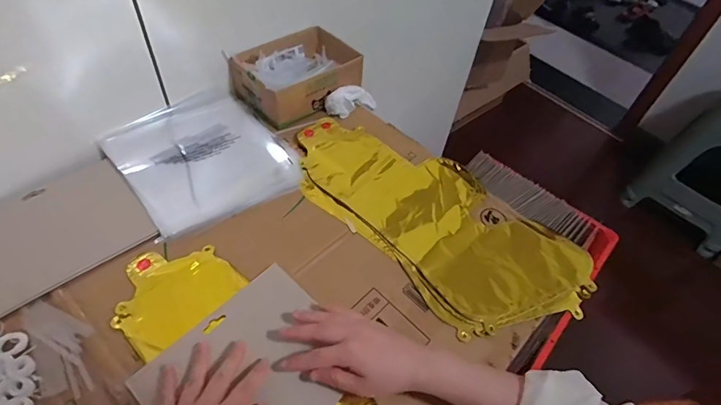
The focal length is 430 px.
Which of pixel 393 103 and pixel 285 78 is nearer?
pixel 285 78

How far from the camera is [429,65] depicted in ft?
4.683

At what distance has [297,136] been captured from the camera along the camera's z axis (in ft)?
2.201

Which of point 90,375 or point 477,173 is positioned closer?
point 90,375

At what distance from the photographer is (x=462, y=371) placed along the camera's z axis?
417 millimetres

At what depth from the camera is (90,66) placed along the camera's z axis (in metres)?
0.591

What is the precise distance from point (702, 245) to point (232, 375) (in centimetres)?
210.1

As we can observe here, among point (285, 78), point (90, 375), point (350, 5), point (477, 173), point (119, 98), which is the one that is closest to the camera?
point (90, 375)

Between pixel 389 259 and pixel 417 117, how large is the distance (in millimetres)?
1113

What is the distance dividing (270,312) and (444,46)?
1.135 metres

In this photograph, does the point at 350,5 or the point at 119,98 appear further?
the point at 350,5

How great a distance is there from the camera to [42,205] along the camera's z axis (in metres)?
0.566

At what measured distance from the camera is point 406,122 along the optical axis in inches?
62.88

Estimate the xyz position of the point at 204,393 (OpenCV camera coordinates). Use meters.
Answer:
(-0.144, 0.176, 0.393)

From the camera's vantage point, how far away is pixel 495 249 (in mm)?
569

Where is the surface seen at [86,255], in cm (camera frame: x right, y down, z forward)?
(-38.1, 7.4, 59.4)

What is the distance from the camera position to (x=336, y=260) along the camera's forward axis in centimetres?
55.2

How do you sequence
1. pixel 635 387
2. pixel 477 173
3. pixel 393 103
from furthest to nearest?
pixel 635 387 > pixel 393 103 > pixel 477 173

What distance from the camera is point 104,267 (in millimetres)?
503

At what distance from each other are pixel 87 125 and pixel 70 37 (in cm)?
11.6

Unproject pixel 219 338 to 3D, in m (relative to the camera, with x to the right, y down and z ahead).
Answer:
(-0.152, 0.147, 0.463)

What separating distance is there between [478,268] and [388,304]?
128mm

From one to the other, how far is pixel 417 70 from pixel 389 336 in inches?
46.41
